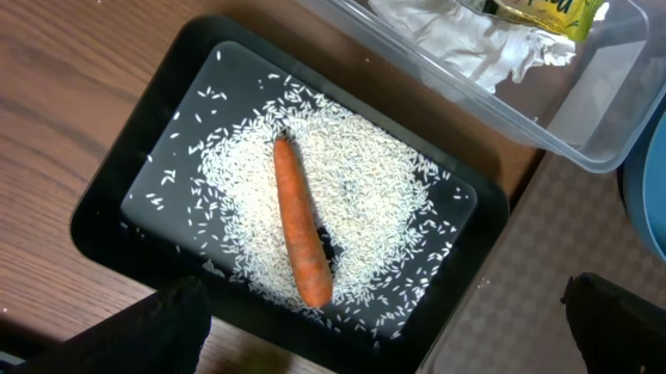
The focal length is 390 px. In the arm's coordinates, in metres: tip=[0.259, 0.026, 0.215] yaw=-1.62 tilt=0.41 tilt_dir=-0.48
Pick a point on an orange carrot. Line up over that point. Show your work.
Orange carrot: pixel (308, 262)
Where the gripper would land: (333, 178)
Offset right in the picture: about -0.020 m
Offset up in the picture: about -0.060 m
Picture right, in the arm's axes = (cos(yaw), sin(yaw)) = (cos(-1.62), sin(-1.62)) = (-0.049, -0.999)
Picture up, in the arm's axes = (-sin(yaw), cos(yaw)) = (0.999, -0.049)
Move = offset right * picture right + offset up * picture up = -0.020 * (-0.049, -0.999) + (-0.060) * (0.999, -0.049) = (-0.059, 0.023) m
Goal = tip + move = (0.259, 0.026) + (-0.059, 0.023) = (0.200, 0.049) m
Length of the move = sqrt((-0.059)^2 + 0.023^2) = 0.063 m
Already lined up (within 0.02 m)? 0.063 >= 0.02, so no
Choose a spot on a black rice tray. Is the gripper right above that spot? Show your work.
Black rice tray: pixel (152, 219)
Where the gripper would land: (333, 178)
Offset right in the picture: about -0.139 m
Offset up in the picture: about -0.030 m
Picture right, in the arm's axes = (cos(yaw), sin(yaw)) = (cos(-1.62), sin(-1.62)) = (-0.049, -0.999)
Picture up, in the arm's axes = (-sin(yaw), cos(yaw)) = (0.999, -0.049)
Move = offset right * picture right + offset up * picture up = -0.139 * (-0.049, -0.999) + (-0.030) * (0.999, -0.049) = (-0.023, 0.140) m
Goal = tip + move = (0.259, 0.026) + (-0.023, 0.140) = (0.236, 0.166) m
Length of the move = sqrt((-0.023)^2 + 0.140^2) = 0.142 m
Lined up (within 0.02 m)? 0.142 >= 0.02, so no
